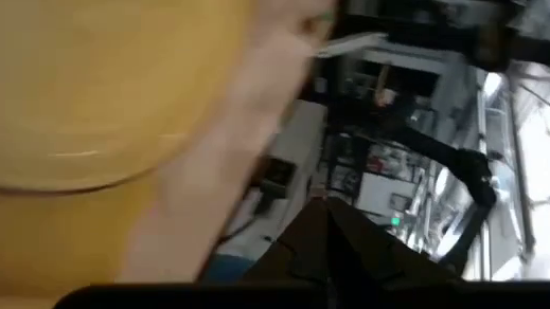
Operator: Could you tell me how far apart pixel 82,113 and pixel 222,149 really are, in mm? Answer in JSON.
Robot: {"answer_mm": 187}
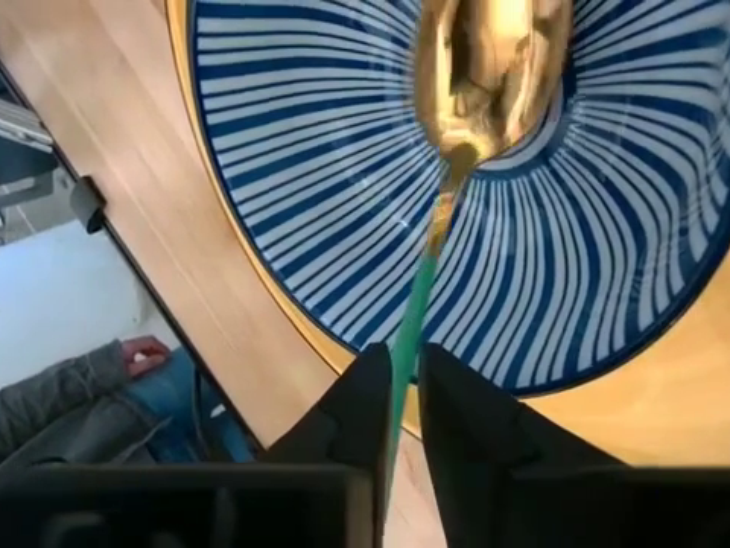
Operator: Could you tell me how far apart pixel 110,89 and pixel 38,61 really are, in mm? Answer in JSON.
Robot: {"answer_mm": 96}
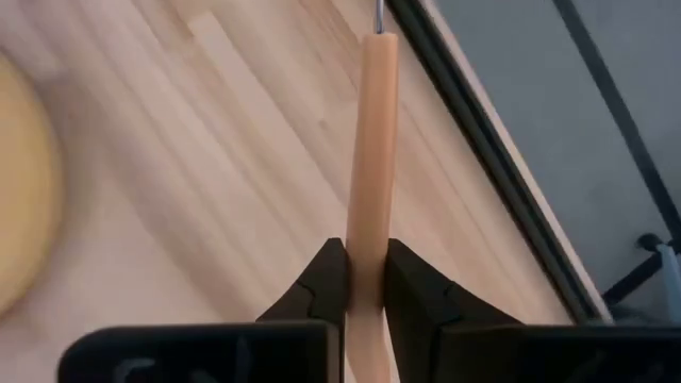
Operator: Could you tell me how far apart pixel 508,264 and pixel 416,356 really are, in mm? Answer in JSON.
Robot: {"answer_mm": 325}
